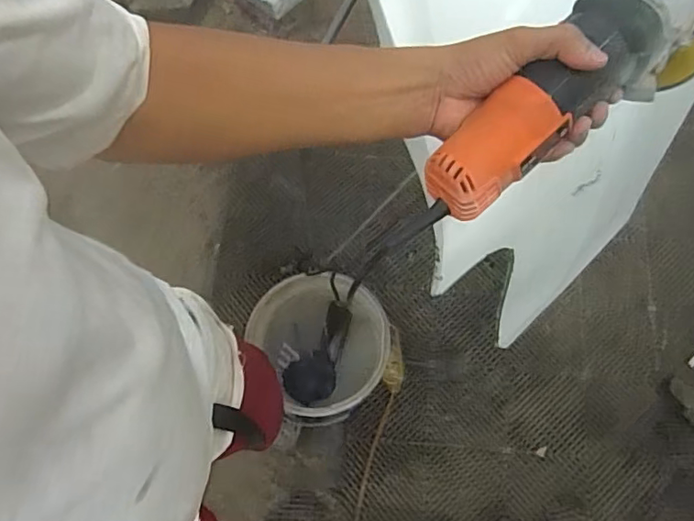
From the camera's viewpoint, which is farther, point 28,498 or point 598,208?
point 598,208

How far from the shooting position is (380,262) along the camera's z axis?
1502 millimetres

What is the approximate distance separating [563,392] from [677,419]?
29.5 cm

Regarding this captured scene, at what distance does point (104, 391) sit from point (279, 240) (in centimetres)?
125.3

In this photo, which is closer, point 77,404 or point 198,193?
point 77,404

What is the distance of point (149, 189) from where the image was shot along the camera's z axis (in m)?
1.62

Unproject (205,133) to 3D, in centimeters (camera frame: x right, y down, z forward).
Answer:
(-10.0, -9.1, 39.7)

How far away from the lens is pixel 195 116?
0.39m

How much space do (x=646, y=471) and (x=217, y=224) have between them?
132.4 centimetres

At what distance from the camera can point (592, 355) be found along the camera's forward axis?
139.1cm

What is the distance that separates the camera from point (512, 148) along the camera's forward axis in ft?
1.25

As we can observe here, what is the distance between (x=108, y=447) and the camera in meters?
0.32

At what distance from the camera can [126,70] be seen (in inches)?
12.90

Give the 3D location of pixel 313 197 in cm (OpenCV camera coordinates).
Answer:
(-9.3, -18.4, 159.8)

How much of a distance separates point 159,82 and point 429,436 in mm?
1187

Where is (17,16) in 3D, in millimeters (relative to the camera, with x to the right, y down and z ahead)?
(-145, -109, 255)

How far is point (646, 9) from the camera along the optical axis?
368 millimetres

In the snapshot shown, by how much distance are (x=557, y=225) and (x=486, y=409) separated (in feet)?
2.58

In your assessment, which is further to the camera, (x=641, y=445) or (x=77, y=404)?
(x=641, y=445)

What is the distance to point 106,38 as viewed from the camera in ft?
1.03

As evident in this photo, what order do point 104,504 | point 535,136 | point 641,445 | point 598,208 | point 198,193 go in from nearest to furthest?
point 104,504, point 535,136, point 598,208, point 641,445, point 198,193

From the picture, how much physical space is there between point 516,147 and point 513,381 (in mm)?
1135

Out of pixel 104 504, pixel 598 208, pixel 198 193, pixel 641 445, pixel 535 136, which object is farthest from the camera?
pixel 198 193
